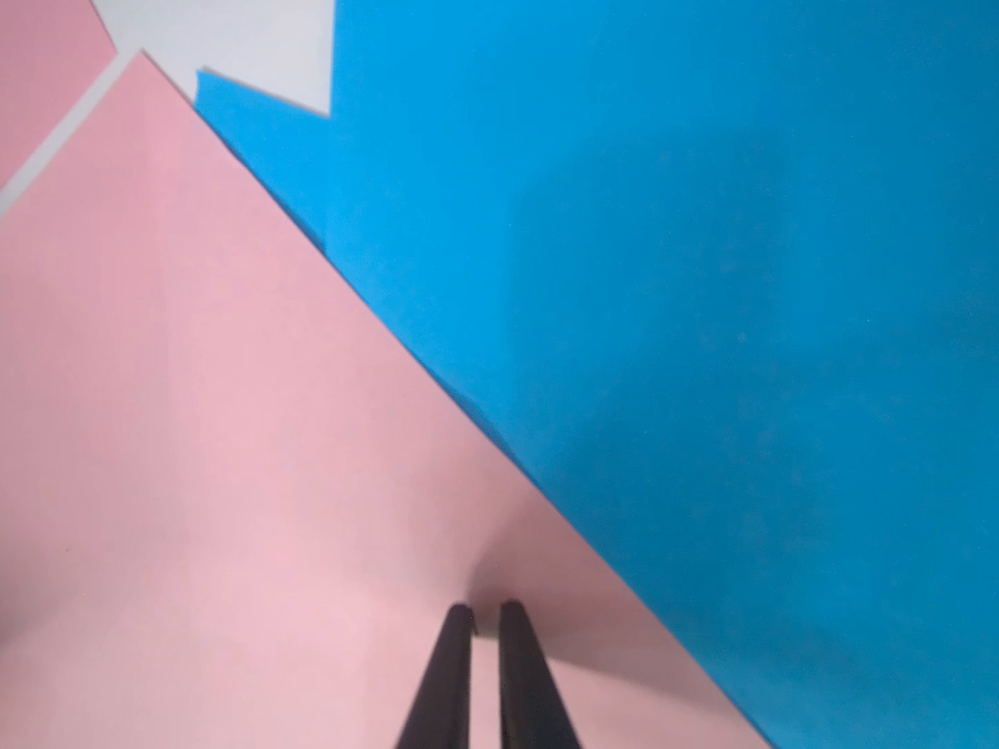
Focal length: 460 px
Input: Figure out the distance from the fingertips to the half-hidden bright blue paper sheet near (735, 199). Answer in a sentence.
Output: The half-hidden bright blue paper sheet near (735, 199) is 0.089 meters away.
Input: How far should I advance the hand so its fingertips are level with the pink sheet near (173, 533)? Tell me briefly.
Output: Around 0.026 meters forward.
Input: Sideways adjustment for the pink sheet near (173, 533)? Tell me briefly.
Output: Should be 0.084 meters to the left.
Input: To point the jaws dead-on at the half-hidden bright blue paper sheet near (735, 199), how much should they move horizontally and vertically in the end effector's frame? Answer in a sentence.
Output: In the gripper frame, pointing the fingers straight at the half-hidden bright blue paper sheet near (735, 199) calls for a shift of 0.044 meters to the right and 0.074 meters up.
